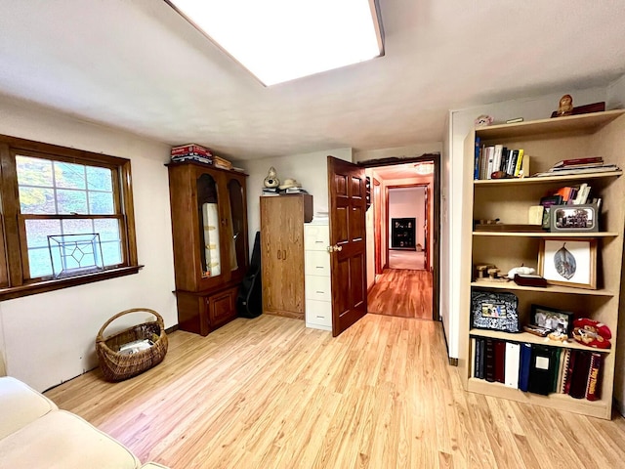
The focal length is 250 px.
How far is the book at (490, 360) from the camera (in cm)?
179.4
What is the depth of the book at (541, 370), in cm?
166.5
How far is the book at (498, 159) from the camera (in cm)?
175.1
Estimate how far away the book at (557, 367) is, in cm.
165.4
